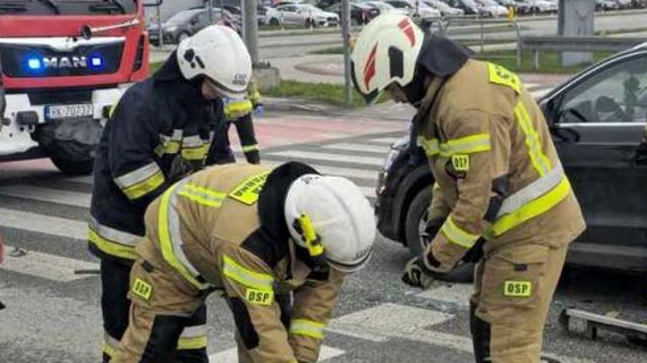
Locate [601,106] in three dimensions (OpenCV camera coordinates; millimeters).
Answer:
(1844, -503, 7119)

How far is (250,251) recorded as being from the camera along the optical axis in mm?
3877

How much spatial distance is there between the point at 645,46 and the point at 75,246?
4.88 metres

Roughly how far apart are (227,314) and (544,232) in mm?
3114

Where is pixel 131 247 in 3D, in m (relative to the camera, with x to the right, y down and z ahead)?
(-0.89, 0.31, 5.23)

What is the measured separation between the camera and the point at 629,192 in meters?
6.78

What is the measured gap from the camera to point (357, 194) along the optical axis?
384cm

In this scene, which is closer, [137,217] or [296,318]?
[296,318]

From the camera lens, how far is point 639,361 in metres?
5.89

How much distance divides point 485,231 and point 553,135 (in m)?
2.92

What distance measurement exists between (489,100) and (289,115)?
614 inches

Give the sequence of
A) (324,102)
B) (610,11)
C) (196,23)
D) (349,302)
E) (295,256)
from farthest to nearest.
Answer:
(610,11) > (196,23) > (324,102) > (349,302) > (295,256)

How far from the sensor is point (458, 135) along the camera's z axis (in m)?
4.23

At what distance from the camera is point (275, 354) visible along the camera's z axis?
3.82 m

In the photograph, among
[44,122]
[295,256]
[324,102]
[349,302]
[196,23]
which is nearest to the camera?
[295,256]

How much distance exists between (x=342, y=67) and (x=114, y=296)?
2180 cm

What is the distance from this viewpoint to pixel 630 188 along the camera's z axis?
6.78 m

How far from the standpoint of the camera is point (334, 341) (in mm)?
6437

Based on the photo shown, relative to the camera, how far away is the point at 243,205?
13.1 ft

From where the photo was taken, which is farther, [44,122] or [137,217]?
[44,122]

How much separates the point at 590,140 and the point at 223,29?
2.77 metres

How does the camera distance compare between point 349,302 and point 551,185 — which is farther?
point 349,302

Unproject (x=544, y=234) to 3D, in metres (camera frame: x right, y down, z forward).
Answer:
(0.90, 0.21, 4.37)
